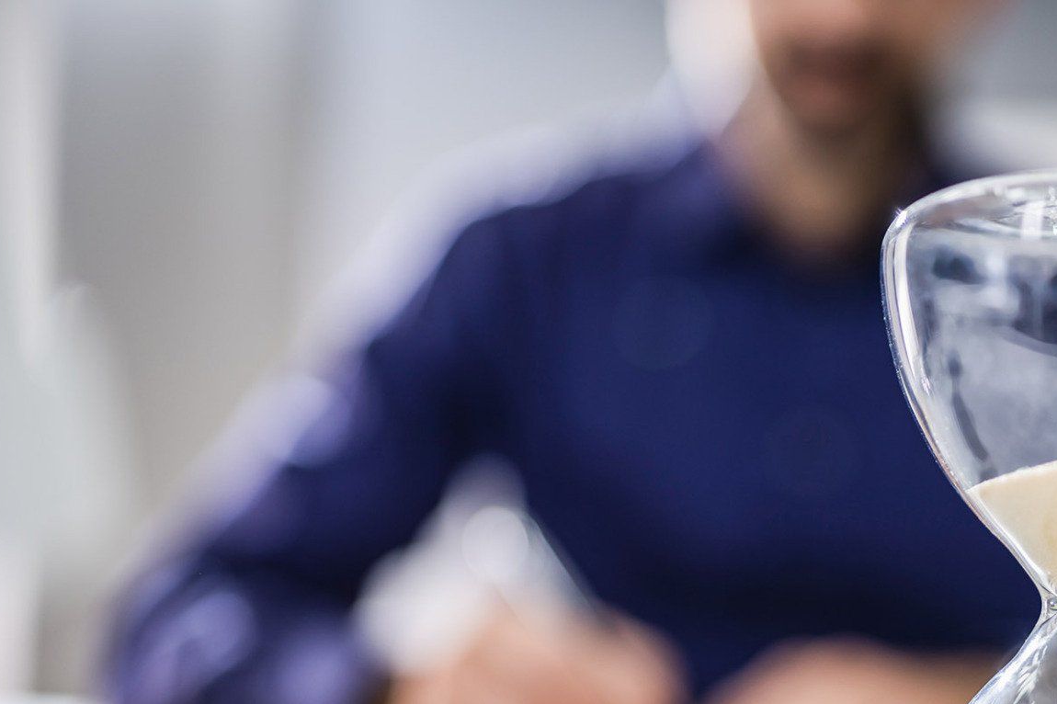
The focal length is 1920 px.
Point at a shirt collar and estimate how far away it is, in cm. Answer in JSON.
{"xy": [720, 205], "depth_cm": 103.6}
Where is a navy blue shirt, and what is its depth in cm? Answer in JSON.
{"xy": [662, 481], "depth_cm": 101.8}
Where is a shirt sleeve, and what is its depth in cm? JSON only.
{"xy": [305, 536], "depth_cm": 92.4}
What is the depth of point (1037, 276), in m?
0.41
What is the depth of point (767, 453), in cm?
101.9
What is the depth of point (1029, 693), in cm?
42.4
